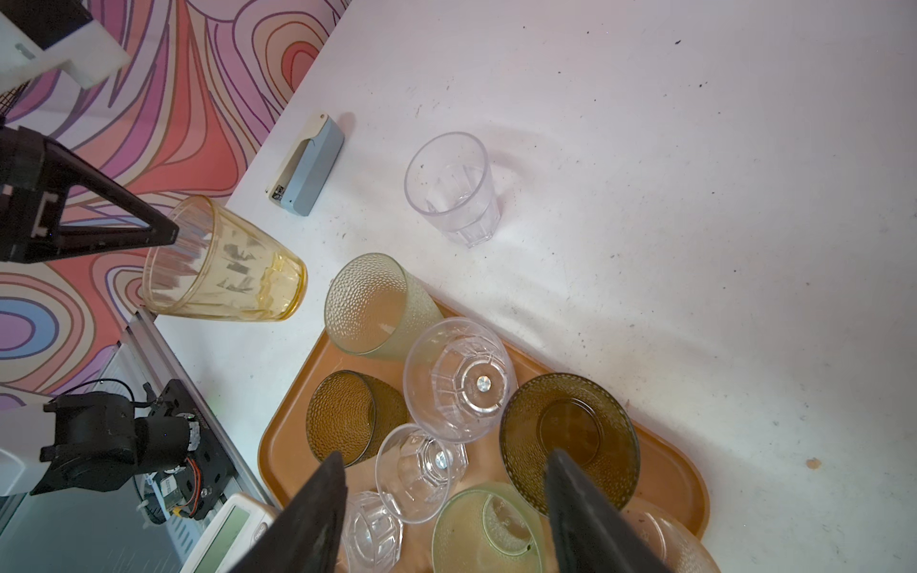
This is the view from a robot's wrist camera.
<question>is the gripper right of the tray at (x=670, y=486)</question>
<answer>no</answer>
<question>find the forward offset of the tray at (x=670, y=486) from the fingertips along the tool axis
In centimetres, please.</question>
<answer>8.6</answer>
